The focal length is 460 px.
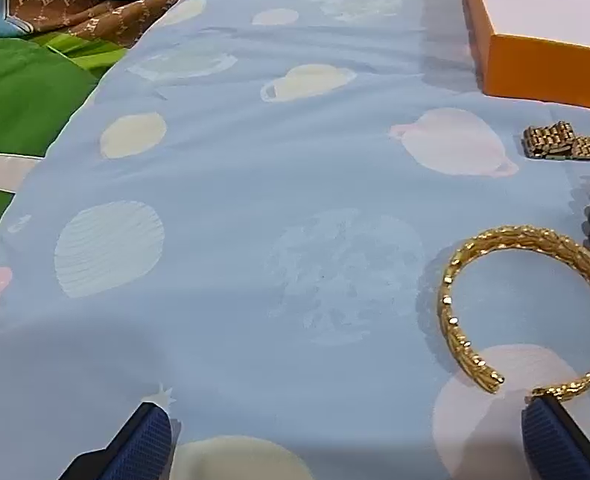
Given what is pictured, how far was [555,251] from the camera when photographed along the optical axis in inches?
5.22

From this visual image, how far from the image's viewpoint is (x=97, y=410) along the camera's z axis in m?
0.13

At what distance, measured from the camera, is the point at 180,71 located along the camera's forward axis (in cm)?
24.4

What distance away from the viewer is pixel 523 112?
0.582 feet

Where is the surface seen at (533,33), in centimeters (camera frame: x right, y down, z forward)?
(13.5, -12.4, 22.2)

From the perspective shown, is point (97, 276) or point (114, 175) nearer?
point (97, 276)

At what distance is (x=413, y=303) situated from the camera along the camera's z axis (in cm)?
13.2

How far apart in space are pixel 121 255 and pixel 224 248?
4.1cm

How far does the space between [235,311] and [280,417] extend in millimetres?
37

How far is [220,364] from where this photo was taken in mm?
131

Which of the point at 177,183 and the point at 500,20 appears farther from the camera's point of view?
the point at 500,20

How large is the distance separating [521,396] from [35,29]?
0.57 m

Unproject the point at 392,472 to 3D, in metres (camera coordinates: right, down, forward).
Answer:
(0.024, 0.059, 0.104)

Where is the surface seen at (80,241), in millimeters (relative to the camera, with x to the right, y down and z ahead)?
(-88, -1, 173)

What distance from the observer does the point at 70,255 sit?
169 millimetres

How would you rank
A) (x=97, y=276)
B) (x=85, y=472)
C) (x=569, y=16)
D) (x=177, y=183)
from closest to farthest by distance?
(x=85, y=472)
(x=97, y=276)
(x=177, y=183)
(x=569, y=16)

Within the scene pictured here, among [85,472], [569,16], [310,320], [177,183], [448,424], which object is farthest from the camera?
[569,16]

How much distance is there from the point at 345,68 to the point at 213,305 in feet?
0.45

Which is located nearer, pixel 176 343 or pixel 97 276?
pixel 176 343

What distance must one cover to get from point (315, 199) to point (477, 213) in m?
0.06

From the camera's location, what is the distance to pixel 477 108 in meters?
0.18

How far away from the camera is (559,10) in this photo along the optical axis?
0.24m

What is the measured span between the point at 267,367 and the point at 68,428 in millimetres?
69
